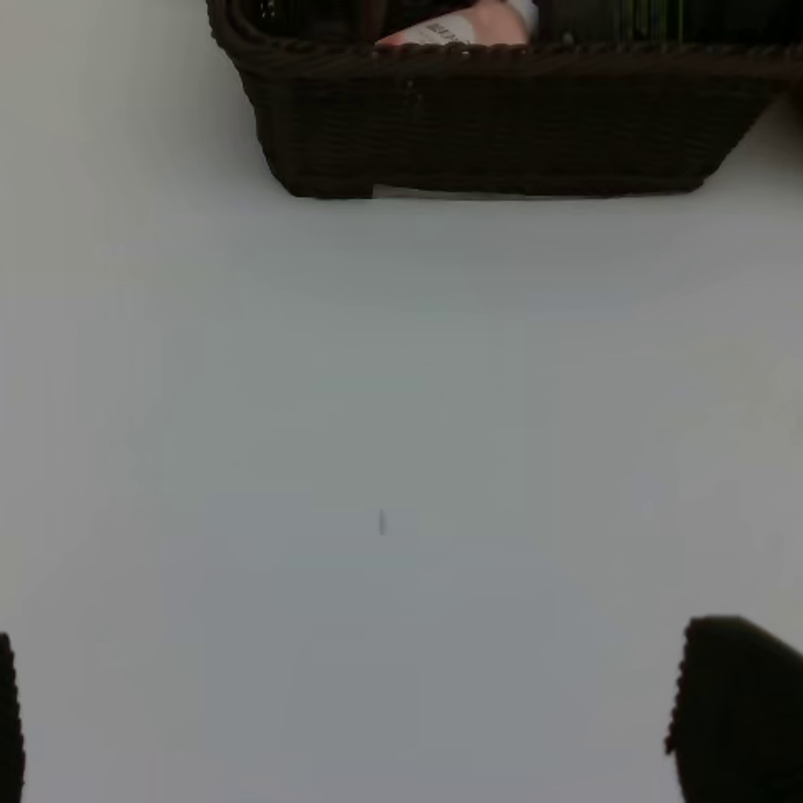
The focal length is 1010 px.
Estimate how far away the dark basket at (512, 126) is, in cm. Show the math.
True span ~ 24.3 cm
Opposite edges: (250, 98), (775, 98)
Span in pixels = 775 - 250 = 525 px
Depth = focal length * true span / span in pixels = 1010 * 24.3 / 525 = 46.7 cm
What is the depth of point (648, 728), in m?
0.375
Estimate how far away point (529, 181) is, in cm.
52.6
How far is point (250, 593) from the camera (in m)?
0.398
